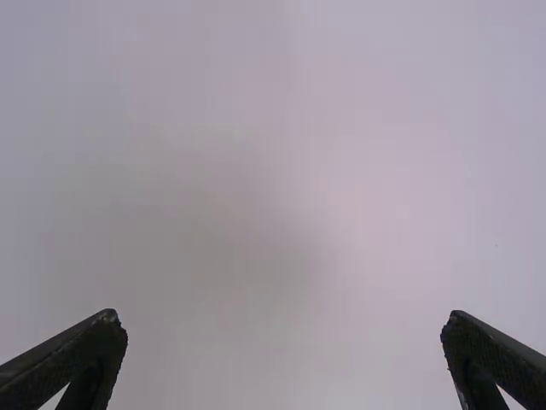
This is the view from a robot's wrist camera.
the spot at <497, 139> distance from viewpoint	8 in
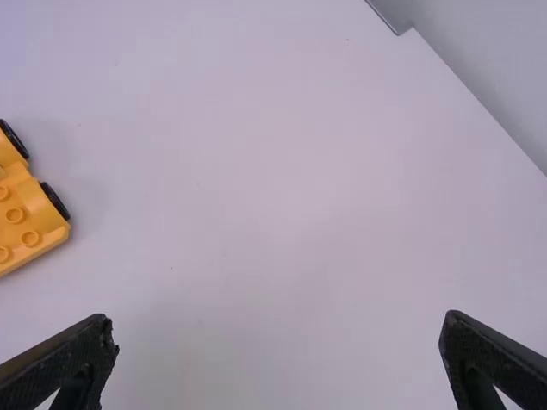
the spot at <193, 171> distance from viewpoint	10 in
